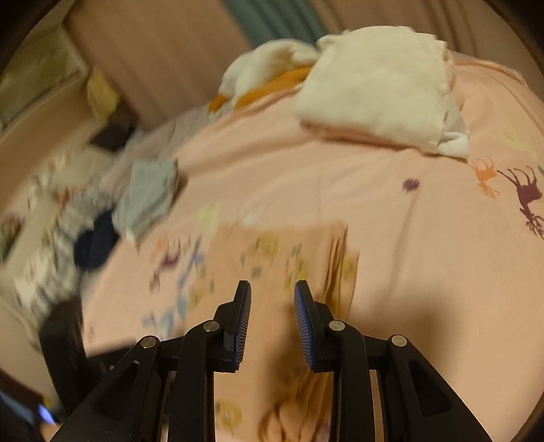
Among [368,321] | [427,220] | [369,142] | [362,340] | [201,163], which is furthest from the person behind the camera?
[201,163]

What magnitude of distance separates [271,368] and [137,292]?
0.363 m

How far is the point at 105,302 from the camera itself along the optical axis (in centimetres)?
42.6

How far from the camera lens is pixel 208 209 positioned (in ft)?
1.364

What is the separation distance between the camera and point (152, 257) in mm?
424

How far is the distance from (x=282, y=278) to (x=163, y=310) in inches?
9.08

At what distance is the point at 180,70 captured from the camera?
0.935 metres

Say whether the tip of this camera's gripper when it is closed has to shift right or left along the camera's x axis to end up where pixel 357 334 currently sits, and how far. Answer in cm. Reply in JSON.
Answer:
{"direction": "right", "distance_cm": 3.2}

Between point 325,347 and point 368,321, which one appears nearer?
point 325,347

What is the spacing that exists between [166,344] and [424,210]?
25.4cm

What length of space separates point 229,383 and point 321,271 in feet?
0.476

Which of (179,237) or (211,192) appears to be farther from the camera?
(211,192)

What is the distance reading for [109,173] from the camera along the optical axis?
0.722 m

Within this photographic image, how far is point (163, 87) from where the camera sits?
40.64 inches

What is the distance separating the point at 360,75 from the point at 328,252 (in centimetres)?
27.9

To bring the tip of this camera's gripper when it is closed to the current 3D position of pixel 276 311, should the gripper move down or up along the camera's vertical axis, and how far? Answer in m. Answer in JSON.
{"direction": "down", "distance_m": 0.034}

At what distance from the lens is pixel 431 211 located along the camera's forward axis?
181mm

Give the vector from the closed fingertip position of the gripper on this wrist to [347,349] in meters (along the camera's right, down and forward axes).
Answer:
(0.026, 0.005, -0.067)

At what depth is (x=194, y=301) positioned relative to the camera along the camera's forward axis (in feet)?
0.734

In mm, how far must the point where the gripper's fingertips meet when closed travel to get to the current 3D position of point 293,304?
58

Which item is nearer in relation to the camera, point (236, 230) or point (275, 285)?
point (275, 285)

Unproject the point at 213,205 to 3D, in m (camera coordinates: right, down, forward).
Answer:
(-0.121, -0.057, 0.418)

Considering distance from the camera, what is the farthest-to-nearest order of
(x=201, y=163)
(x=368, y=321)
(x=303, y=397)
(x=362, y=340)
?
(x=201, y=163)
(x=368, y=321)
(x=303, y=397)
(x=362, y=340)

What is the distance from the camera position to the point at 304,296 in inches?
3.96

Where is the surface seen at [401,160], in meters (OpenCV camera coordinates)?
(0.184, -0.102, 0.243)

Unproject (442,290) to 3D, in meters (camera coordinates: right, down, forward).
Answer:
(0.151, 0.051, 0.133)

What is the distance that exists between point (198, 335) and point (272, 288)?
0.130 metres
